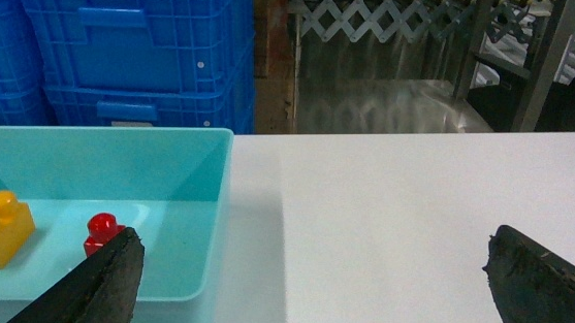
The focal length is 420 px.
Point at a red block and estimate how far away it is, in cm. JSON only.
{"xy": [101, 230], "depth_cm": 39.0}
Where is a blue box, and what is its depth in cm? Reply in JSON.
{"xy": [191, 222], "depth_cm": 47.8}
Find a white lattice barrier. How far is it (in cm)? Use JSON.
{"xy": [382, 15], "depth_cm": 153.8}
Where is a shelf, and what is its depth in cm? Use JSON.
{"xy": [557, 36], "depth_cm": 96.0}
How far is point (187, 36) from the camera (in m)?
0.644
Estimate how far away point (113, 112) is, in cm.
70.2
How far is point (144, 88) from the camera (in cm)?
69.6
